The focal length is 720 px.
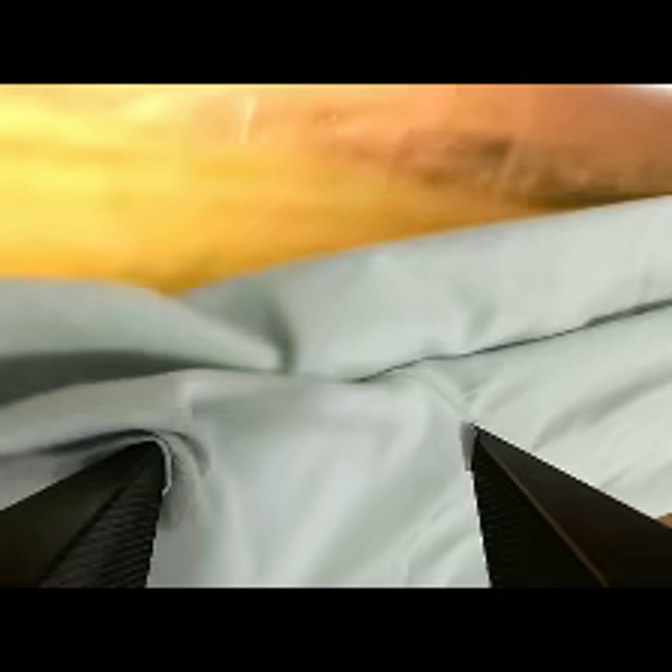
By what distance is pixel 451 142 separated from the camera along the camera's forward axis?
0.234m

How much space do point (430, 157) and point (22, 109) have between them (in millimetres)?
123

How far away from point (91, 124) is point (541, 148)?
0.498ft

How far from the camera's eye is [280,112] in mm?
204

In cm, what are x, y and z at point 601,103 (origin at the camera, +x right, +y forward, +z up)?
(10.1, 25.3, 8.6)

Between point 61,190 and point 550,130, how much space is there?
163mm

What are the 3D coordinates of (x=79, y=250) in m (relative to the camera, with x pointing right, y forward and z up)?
(-0.063, 0.195, 0.026)

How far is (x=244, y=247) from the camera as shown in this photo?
216 mm

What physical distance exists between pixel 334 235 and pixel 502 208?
2.63 inches

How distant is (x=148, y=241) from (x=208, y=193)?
22 mm

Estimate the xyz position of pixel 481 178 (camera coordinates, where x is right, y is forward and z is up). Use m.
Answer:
(0.057, 0.244, 0.057)

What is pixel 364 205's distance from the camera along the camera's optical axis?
0.228 metres

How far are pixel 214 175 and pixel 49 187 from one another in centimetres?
4.4

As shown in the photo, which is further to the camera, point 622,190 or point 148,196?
point 622,190

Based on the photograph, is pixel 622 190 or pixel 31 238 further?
pixel 622 190

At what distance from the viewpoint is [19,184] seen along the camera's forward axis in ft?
0.600

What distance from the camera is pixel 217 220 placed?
0.209 m

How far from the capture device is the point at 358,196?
0.226 m

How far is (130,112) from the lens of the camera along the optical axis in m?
0.187

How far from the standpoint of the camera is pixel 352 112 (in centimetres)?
21.4
